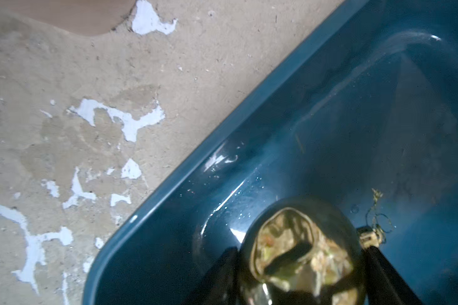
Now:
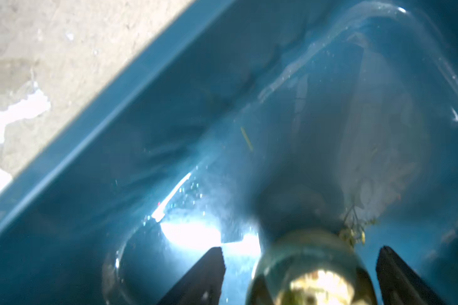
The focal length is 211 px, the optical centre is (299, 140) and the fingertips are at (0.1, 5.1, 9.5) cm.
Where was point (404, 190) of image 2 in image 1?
[440, 195]
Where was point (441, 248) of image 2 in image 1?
out of view
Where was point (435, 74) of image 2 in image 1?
out of view
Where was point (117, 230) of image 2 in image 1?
[202, 209]
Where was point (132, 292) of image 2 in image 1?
[209, 253]
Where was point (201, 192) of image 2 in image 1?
[263, 184]
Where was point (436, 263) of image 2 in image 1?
out of view
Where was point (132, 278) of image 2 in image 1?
[211, 244]
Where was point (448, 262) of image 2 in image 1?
out of view
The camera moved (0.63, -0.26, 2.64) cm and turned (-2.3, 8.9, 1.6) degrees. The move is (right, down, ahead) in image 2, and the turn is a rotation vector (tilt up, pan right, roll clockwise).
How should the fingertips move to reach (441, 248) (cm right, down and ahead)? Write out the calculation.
Same point in image 1: out of view, so can't triangulate
Depth: about 12.7 cm
Right of the camera: about 8.6 cm
Down from the camera: about 6.1 cm
Offset = (right, down, depth) - fingertips = (8.6, 6.1, 12.7) - (0.1, 5.1, 9.5) = (8.5, 1.0, 3.2) cm
Would closing now pinch that exact spot? no
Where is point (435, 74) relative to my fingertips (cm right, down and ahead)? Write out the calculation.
Same point in image 1: out of view, so can't triangulate
Depth: about 11.9 cm
Right of the camera: about 7.7 cm
Down from the camera: about -3.5 cm
Offset = (right, down, depth) - fingertips = (7.7, -3.5, 11.9) - (0.1, 5.1, 9.5) = (7.6, -8.6, 2.4) cm
Would closing now pinch that exact spot? no
